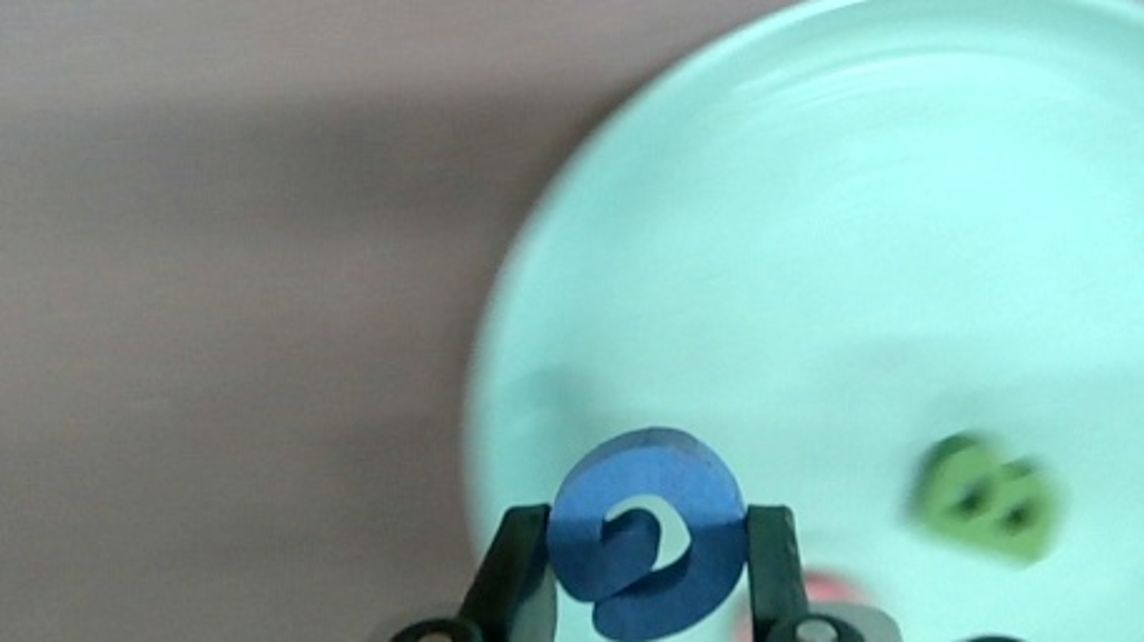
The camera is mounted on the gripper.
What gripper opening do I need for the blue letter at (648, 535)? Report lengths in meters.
around 0.031 m

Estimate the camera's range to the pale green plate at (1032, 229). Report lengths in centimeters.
around 21.4 cm

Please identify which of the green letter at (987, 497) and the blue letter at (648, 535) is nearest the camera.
the blue letter

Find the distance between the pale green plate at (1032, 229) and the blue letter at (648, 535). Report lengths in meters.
around 0.112 m

